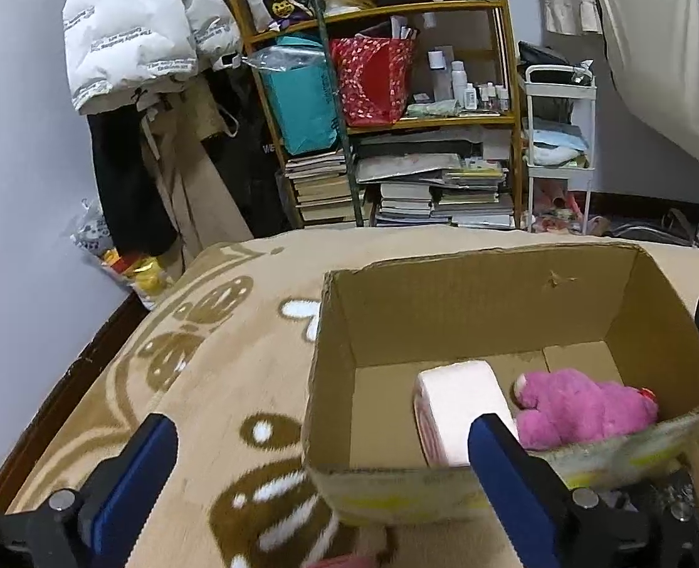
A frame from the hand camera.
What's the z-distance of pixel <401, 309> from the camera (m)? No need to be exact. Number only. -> 0.28
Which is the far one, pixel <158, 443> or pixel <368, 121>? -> pixel <368, 121>
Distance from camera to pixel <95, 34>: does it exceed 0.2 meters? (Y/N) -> Y
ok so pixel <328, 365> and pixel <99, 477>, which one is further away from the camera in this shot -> pixel <328, 365>
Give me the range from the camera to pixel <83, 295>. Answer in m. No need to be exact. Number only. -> 1.01
